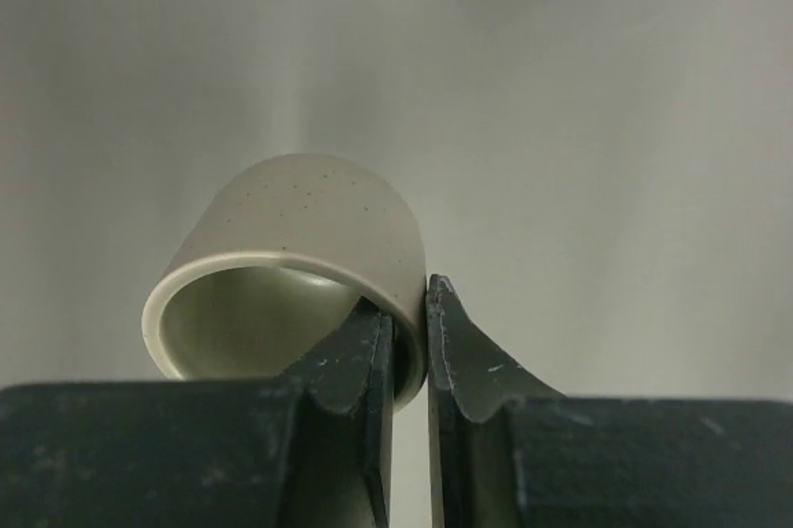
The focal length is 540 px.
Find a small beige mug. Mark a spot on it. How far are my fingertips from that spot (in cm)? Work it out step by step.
Where the fingertips would meet: at (411, 289), depth: about 14.9 cm
Small beige mug: at (308, 233), depth: about 10.8 cm
Forward = object depth - fingertip depth = 10.8 - 14.9 = -4.1 cm
Right of the fingertips: about -2.1 cm
Down from the fingertips: about -1.6 cm
Total distance = sqrt(forward^2 + right^2 + down^2) = sqrt((-4.1)^2 + (-2.1)^2 + (-1.6)^2) = 4.9 cm
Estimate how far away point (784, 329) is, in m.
0.349
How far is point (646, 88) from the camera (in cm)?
25.9
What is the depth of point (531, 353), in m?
0.292
